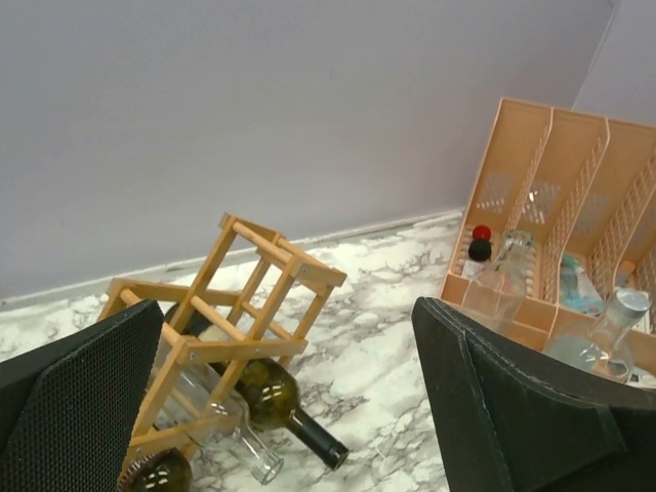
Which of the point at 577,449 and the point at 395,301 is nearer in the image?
the point at 577,449

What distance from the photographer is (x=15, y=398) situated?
7.2 centimetres

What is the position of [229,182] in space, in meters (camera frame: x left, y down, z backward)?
(0.168, -0.106, -0.746)

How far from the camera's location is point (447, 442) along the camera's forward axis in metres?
0.12

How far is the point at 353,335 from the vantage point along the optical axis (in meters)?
0.71

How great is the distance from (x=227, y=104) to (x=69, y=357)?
2.041 ft

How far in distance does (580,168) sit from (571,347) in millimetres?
379

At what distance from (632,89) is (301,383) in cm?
77.2

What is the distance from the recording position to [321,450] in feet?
1.58

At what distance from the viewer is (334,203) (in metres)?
0.86

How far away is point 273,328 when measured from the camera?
60.1 centimetres

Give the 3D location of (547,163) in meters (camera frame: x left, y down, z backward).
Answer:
(-0.385, -0.145, -0.794)

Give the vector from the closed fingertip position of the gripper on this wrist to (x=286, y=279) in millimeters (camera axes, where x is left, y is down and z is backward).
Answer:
(32, 16, -338)

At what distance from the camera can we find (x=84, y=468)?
0.09 m

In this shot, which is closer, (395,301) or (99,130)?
(99,130)

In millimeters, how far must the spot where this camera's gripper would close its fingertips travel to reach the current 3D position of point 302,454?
481

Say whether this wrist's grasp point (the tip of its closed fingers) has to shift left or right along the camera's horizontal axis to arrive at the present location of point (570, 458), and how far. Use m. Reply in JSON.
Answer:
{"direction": "right", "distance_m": 0.049}

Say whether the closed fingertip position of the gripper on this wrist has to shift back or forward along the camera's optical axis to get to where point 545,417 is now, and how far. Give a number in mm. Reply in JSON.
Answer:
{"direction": "back", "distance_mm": 76}

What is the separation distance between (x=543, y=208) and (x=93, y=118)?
77.7cm

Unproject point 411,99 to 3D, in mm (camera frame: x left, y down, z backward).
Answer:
(-143, -251, -774)

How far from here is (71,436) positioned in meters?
0.09

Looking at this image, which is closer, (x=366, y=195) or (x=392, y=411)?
(x=392, y=411)

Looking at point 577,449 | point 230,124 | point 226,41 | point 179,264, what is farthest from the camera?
point 179,264

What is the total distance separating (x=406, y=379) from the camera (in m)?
0.66

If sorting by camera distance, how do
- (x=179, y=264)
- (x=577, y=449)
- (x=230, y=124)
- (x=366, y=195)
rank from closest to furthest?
1. (x=577, y=449)
2. (x=230, y=124)
3. (x=179, y=264)
4. (x=366, y=195)

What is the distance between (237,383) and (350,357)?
0.21 m

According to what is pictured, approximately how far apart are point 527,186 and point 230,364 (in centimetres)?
57.8
